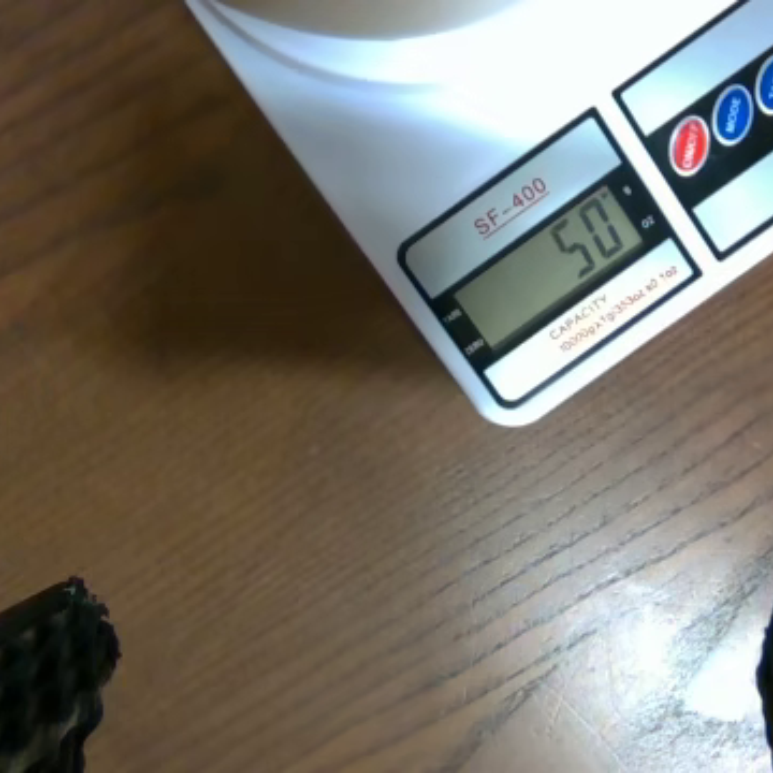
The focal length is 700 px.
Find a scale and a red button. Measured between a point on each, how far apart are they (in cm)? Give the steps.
Scale: at (572, 153), depth ≈ 19.0 cm
Red button: at (690, 140), depth ≈ 19.1 cm
Difference across the image ≈ 3.3 cm
Depth difference = 19.1 - 19.0 = 0.1 cm
Distance = √(difference across the image² + depth difference²) = √(3.3² + 0.1²) = 3.3 cm
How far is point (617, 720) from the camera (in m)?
0.22
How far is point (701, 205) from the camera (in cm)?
19.4
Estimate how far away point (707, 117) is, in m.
0.19
